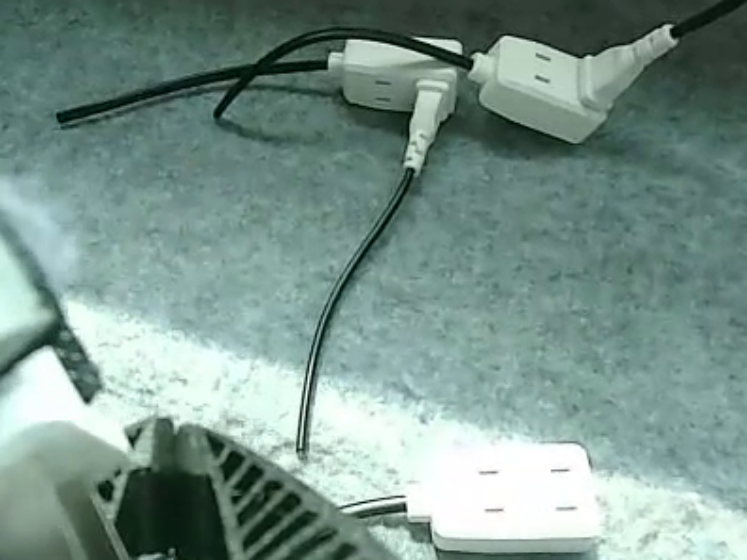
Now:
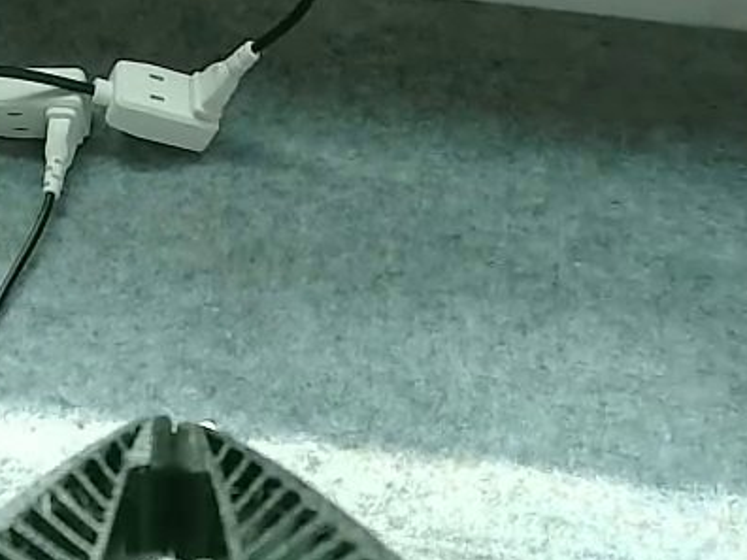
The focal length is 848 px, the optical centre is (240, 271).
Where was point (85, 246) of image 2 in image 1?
[440, 229]
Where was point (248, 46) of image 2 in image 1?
[665, 30]
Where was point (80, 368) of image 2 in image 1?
[426, 358]
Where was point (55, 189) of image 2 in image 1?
[416, 165]
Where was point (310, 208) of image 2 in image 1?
[704, 222]
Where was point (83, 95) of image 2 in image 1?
[459, 69]
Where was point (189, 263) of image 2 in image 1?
[555, 264]
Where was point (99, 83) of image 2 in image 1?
[478, 58]
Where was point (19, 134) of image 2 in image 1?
[380, 105]
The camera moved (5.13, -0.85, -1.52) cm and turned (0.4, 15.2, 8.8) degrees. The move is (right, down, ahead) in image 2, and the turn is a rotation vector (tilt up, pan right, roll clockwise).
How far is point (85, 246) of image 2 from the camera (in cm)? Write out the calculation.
In image 1: (440, 229)
Lens distortion: small
Corrected for the turn = (440, 229) rotated by (-0.4, -15.2, -8.8) degrees = (204, 224)
Disparity in x = 204 - 85 = 119 px
Pixels from centre = 204 - 240 = -36 px
Depth = (focal length * move right - pixels from centre * move ahead) / disparity = (848 * 5.13 - (-36) * (-1.52)) / 119 = (4350.24 - 54.72) / 119 = 4295.52 / 119 = 36.1 cm
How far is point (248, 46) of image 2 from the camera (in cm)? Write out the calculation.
In image 1: (665, 30)
Lens distortion: small
Corrected for the turn = (665, 30) rotated by (-0.4, -15.2, -8.8) degrees = (375, 16)
Disparity in x = 375 - 248 = 127 px
Pixels from centre = 375 - 240 = 135 px
Depth = (focal length * move right - pixels from centre * move ahead) / disparity = (848 * 5.13 - 135 * (-1.52)) / 127 = (4350.24 - (-205.2)) / 127 = 4555.44 / 127 = 35.9 cm
